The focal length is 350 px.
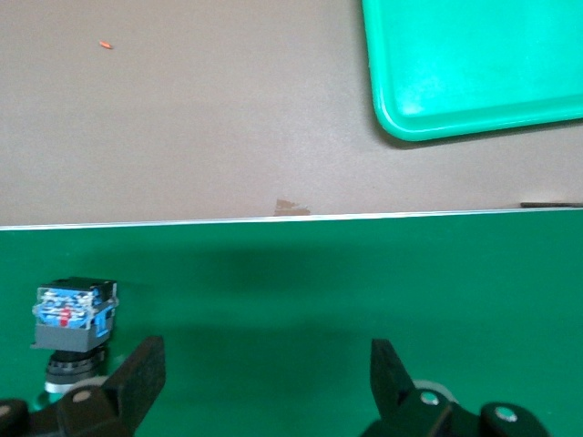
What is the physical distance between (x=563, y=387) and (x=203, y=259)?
0.247 m

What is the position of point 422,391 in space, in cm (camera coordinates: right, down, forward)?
(3.9, 5.3, 10.7)

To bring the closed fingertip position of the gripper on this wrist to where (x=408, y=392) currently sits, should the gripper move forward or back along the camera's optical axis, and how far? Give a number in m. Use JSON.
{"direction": "back", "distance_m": 0.051}

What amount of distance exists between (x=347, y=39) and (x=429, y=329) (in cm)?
22.9

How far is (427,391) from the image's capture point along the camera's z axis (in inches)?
4.17

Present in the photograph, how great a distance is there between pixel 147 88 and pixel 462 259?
278 mm

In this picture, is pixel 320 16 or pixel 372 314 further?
pixel 320 16

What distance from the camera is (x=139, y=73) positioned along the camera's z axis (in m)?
0.296

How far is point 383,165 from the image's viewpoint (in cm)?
29.1

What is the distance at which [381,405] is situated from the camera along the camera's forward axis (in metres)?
0.128

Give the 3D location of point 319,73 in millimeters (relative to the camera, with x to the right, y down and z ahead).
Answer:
(21, -120, 288)

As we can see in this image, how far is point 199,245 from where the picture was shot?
0.231m

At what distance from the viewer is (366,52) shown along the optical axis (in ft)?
0.934

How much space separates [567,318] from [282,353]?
0.604ft

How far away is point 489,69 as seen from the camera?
0.921 ft

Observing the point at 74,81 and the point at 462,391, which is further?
the point at 74,81

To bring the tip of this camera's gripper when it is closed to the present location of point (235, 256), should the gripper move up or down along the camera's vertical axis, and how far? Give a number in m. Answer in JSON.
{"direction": "up", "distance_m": 0.036}

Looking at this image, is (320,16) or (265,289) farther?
(320,16)

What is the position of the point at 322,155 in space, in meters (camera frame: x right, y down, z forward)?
(0.024, -0.054, 0.293)

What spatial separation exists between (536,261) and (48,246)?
320 millimetres

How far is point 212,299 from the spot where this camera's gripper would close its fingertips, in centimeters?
8.2

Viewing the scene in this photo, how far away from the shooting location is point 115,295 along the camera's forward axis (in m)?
0.234

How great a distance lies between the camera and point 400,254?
0.225 meters

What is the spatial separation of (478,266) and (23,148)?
0.376 metres

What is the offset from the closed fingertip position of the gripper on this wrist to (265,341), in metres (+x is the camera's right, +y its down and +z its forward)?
(-0.008, 0.021, 0.069)
